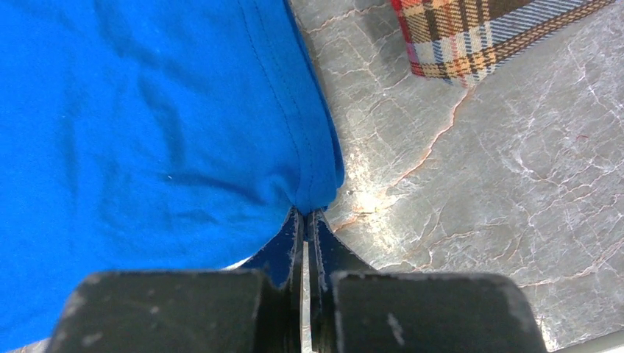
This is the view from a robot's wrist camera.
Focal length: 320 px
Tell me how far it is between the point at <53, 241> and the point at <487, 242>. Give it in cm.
Straight line: 21.9 cm.
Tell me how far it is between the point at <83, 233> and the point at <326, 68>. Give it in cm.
Straight line: 14.4 cm.
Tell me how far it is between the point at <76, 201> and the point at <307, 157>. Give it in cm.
Straight line: 11.5 cm.
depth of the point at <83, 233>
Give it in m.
Roughly 0.157 m.
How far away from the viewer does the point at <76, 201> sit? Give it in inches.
Its depth is about 6.1 in.
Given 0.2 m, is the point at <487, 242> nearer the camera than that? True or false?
true
